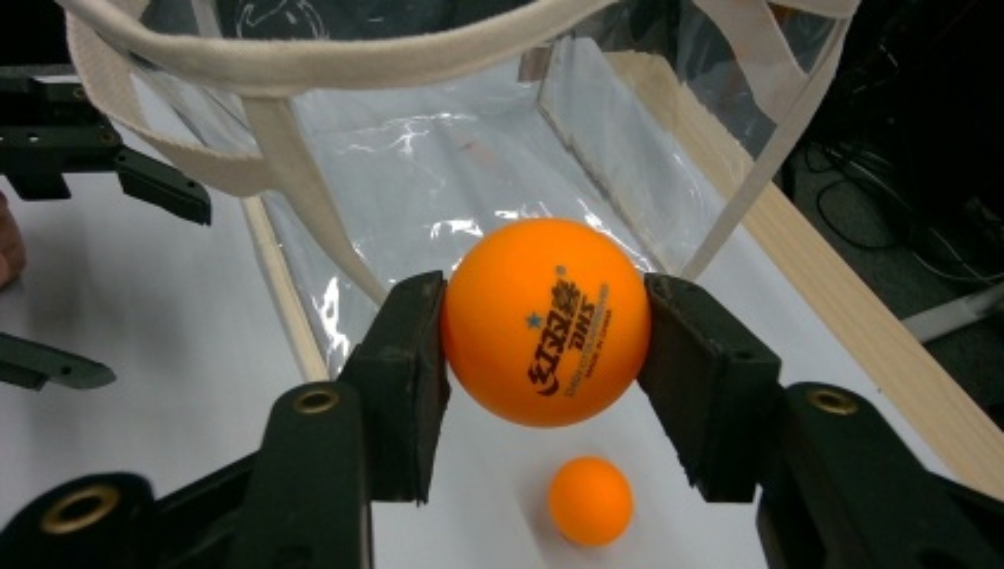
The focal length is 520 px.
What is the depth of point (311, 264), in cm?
30.6
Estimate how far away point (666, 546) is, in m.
0.259
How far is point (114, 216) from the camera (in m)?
0.298
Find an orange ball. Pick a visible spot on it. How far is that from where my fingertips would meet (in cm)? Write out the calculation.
Where the fingertips would meet: pixel (541, 314), depth ≈ 11.2 cm
Orange ball: pixel (590, 501), depth ≈ 23.0 cm
Forward = object depth - fingertip depth = 23.0 - 11.2 = 11.8 cm
Right of the fingertips ≈ 3.1 cm
Down from the fingertips ≈ 9.1 cm
Distance = √(forward² + right² + down²) = √(11.8² + 3.1² + 9.1²) = 15.2 cm
